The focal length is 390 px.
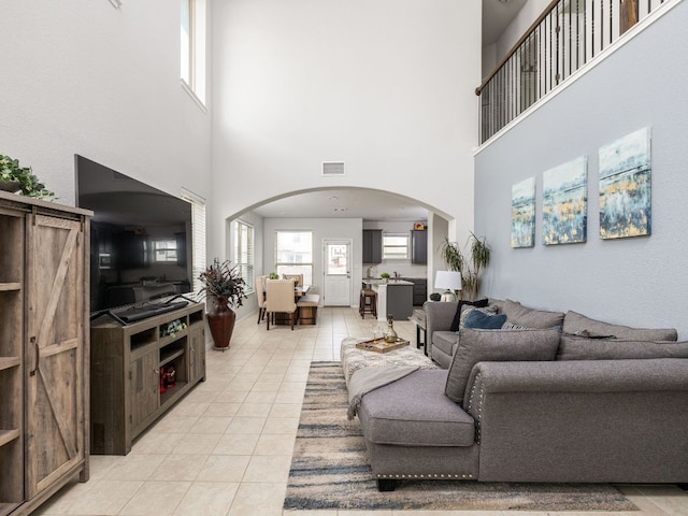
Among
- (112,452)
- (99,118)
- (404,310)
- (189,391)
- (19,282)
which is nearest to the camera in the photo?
(19,282)

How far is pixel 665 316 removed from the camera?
2.39 metres

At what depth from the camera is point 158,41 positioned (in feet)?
13.2

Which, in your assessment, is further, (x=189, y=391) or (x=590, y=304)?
(x=189, y=391)

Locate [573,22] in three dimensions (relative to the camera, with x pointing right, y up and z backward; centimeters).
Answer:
(292, 300, -491)

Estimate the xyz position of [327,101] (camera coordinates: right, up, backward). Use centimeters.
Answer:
(-25, 232, -573)

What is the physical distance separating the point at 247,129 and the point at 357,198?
9.61 ft

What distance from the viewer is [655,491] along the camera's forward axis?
2100 millimetres

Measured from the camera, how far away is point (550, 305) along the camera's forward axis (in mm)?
3666

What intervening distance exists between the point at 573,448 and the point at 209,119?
5683 millimetres

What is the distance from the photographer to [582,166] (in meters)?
3.17

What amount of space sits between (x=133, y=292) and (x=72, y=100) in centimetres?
143

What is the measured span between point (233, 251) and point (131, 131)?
15.4ft

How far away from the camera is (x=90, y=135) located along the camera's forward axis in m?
2.89

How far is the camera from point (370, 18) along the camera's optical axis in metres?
5.75

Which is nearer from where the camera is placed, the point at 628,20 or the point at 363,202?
the point at 628,20

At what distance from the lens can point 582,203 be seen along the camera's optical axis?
3.16 m

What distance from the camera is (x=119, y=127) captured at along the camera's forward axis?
130 inches

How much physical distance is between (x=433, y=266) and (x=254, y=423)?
510 centimetres

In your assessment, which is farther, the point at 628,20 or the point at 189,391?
the point at 189,391

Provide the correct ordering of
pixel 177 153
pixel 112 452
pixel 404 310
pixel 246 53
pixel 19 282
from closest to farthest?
pixel 19 282
pixel 112 452
pixel 177 153
pixel 246 53
pixel 404 310

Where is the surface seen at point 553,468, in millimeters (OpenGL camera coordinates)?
(1100, -1105, -2031)

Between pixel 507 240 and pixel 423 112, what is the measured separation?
239cm
